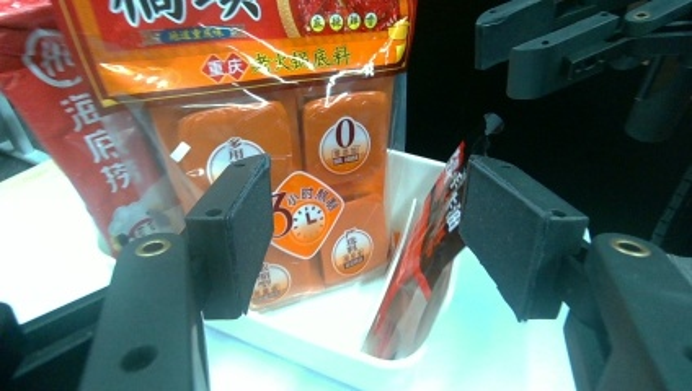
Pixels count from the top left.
Please report the distance between the lens and the spot at (198, 70). Give it in cm. Leave out the unit.
17.6
Estimate the camera's range to the spot at (180, 194). Give it in cm. Leave out the unit.
19.3
Camera distance of the spot at (173, 65)? Give it in cm. Leave out the unit.
17.1
From the spot at (510, 173), how far is the spot at (131, 31)? Give it in cm. Leave out the unit.
16.8
Camera-to-spot at (131, 31) range? Give it in cm. Leave out the unit.
15.8
What is the distance between the camera and the spot at (167, 243)? Give it in cm. Leave out the unit.
7.4
Measure how far the spot at (173, 65) and the spot at (333, 88) are from each other. Give it in cm. Leave out the unit.
8.6
If I drew a straight line from the spot at (167, 243) to the spot at (180, 194), how long would it be? Give it in cm. Leave out the unit.
13.1
